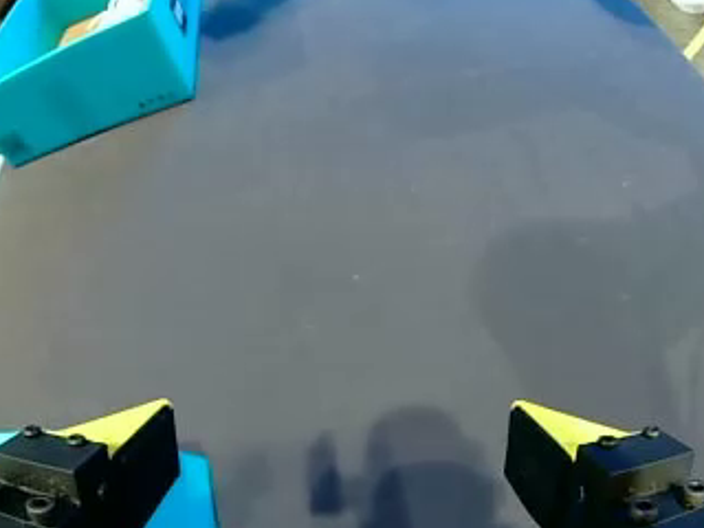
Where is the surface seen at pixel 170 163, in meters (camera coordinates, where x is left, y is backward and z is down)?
(0.201, -0.478, -0.109)

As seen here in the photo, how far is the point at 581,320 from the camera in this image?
34.2 centimetres

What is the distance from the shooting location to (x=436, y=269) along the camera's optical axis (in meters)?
0.380

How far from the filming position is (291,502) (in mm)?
311

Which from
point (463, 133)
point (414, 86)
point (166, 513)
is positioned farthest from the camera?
point (414, 86)

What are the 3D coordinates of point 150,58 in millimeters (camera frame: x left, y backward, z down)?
(227, -451, -228)

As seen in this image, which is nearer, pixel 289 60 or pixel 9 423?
pixel 9 423

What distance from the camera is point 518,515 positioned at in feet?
0.933

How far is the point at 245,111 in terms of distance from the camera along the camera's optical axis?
0.498 meters

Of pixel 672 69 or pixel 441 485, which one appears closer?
pixel 441 485

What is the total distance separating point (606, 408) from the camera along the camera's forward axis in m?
0.307

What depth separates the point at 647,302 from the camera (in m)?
0.337

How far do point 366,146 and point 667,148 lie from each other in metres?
0.325

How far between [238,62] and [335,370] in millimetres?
409

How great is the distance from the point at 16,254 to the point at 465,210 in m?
0.510

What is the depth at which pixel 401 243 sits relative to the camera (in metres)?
0.396

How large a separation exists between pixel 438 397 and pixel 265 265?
7.30 inches

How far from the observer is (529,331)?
0.345 meters

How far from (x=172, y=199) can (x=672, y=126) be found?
55.1 centimetres

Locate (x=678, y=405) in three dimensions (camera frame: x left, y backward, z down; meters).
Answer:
(-0.262, -0.294, 0.119)

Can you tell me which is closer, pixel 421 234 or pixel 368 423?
pixel 368 423

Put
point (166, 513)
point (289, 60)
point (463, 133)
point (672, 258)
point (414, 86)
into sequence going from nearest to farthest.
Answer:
point (166, 513), point (672, 258), point (463, 133), point (414, 86), point (289, 60)

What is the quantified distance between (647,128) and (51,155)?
738mm
